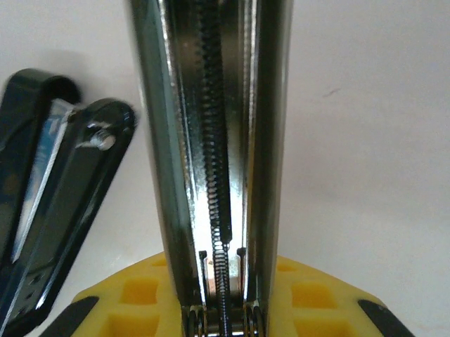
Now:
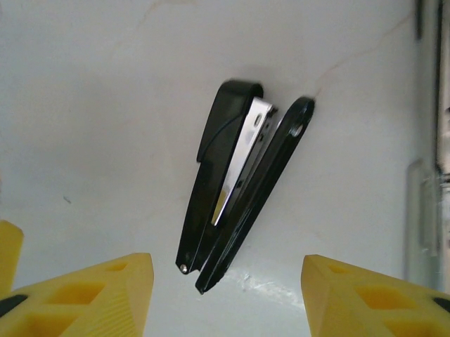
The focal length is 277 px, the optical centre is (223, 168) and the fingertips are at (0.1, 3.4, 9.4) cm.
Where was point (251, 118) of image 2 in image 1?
[49, 123]
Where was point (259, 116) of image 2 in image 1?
[58, 121]
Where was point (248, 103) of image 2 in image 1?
[44, 104]
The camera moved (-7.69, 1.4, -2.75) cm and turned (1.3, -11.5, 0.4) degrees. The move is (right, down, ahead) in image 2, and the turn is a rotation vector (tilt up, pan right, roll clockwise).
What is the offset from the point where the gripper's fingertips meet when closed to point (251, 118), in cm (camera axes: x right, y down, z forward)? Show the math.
Same point in image 1: (49, 123)
Lens distortion: small
Without the rotation = (49, 123) rotated by (-1.3, 11.5, -0.4) degrees = (119, 134)
Parallax in x = 119 - 251 = -132 px
Pixels from centre = 119 - 223 = -104 px
Depth = (focal length × move right - pixels from centre × move ahead) / parallax = (277 × (-7.69) - (-104) × (-2.75)) / (-132) = (-2130.13 - 286) / (-132) = -2416.13 / (-132) = 18.3 cm
Right of the camera = (x - centre x) × depth / focal length = (251 - 223) × 18.3 / 277 = 1.8 cm
Down from the camera = (y - centre y) × depth / focal length = (118 - 168) × 18.3 / 277 = -3.3 cm
From the fingertips = (right, down, depth) - fingertips = (1.8, -3.3, 18.3) - (0.1, 3.4, 9.4) = (1.7, -6.7, 8.9) cm
Between the fingers? no
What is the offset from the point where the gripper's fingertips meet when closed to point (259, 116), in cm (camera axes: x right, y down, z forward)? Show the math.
Same point in image 1: (58, 121)
Lens distortion: small
Without the rotation = (58, 121) rotated by (-1.3, 11.5, -0.4) degrees = (126, 132)
Parallax in x = 126 - 259 = -133 px
Pixels from centre = 126 - 223 = -97 px
Depth = (focal length × move right - pixels from centre × move ahead) / parallax = (277 × (-7.69) - (-97) × (-2.75)) / (-133) = (-2130.13 - 266.75) / (-133) = -2396.88 / (-133) = 18.0 cm
Right of the camera = (x - centre x) × depth / focal length = (259 - 223) × 18.0 / 277 = 2.3 cm
Down from the camera = (y - centre y) × depth / focal length = (116 - 168) × 18.0 / 277 = -3.4 cm
From the fingertips = (right, down, depth) - fingertips = (2.3, -3.4, 18.0) - (0.1, 3.4, 9.4) = (2.2, -6.8, 8.6) cm
Between the fingers? no
